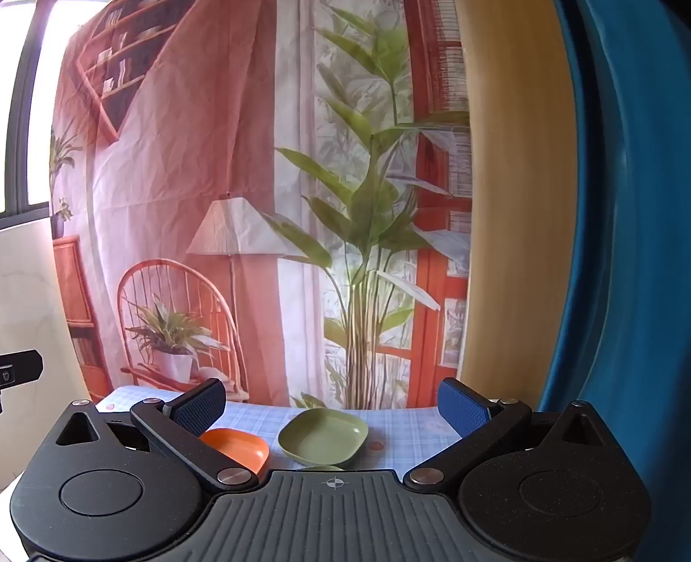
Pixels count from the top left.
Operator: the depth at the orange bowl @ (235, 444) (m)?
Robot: 0.516 m
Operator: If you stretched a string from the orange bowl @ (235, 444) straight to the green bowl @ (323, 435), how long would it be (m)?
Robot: 0.164 m
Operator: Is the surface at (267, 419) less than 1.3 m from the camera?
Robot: Yes
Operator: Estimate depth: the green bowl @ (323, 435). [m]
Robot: 0.563 m
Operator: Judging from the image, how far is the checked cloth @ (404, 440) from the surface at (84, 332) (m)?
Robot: 1.029 m
